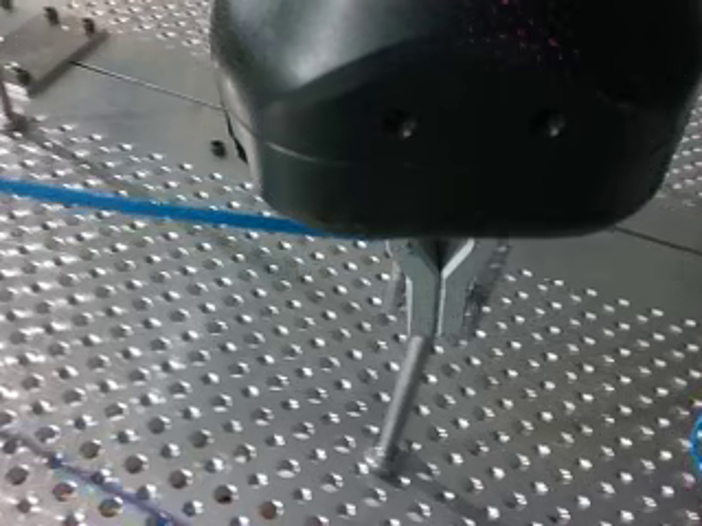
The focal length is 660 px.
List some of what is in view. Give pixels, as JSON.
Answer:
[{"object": "blue cable", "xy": [110, 202]}, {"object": "thin post", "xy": [402, 399]}]

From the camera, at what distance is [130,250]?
0.369 meters

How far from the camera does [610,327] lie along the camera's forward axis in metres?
0.379

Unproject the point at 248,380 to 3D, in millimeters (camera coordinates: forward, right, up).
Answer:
(320, -49, -56)

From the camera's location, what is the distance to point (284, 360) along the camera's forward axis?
1.084 ft

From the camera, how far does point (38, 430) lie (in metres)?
0.288

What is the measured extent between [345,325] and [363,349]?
0.018 m

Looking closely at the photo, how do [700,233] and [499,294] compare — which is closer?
[499,294]

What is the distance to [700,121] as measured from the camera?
0.559 meters

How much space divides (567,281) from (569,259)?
2.0cm

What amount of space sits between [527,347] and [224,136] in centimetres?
24.2

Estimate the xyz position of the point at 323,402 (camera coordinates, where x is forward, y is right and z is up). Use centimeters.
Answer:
(31.6, -1.3, -6.6)

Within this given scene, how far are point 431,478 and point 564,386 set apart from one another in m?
0.095

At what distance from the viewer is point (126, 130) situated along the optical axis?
17.47 inches

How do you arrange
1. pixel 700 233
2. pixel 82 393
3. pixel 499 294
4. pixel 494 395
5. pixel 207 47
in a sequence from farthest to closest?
pixel 207 47 > pixel 700 233 > pixel 499 294 > pixel 494 395 > pixel 82 393

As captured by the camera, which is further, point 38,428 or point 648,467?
point 648,467

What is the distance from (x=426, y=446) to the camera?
30.8cm

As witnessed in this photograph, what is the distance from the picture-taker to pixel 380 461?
0.947 ft
